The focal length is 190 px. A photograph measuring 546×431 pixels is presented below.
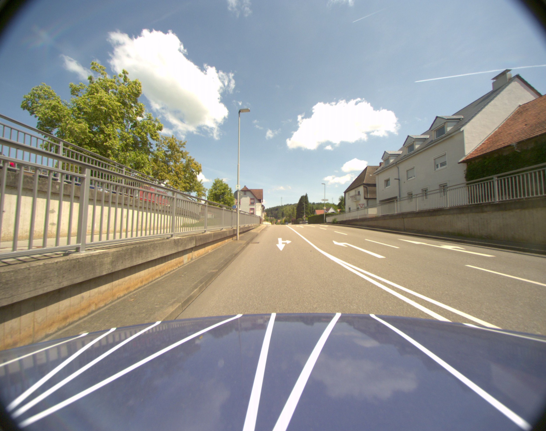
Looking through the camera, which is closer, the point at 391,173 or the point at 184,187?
the point at 184,187

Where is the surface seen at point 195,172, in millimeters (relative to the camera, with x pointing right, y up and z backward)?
(-8700, 4955, -21124)

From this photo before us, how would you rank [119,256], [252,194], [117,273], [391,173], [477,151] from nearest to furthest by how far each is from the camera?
[117,273], [119,256], [477,151], [391,173], [252,194]

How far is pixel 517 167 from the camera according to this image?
12.9m

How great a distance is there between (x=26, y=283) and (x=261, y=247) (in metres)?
8.71

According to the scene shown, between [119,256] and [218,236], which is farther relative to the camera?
[218,236]

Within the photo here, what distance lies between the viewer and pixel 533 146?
12.2 m

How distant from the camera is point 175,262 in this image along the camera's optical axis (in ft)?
16.9

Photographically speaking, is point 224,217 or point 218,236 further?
point 224,217

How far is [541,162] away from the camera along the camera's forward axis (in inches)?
465

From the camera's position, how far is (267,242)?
40.7 ft

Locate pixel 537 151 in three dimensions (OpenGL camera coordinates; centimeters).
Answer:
(1647, 412, -1201)

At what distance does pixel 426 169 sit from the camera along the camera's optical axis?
68.0 feet

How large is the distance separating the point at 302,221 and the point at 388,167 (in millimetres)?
51359

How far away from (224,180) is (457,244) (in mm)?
34144

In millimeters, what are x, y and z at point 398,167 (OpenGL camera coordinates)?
(16191, 6552, -24967)

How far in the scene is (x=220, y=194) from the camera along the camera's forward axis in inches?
1401

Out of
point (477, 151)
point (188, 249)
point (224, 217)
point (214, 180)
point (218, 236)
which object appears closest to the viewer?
point (188, 249)

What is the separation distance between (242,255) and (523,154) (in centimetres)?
1930

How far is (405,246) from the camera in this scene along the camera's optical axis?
364 inches

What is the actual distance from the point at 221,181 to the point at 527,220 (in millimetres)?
36309

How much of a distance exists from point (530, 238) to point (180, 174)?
80.0ft

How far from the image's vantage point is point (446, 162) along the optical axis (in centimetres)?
1866
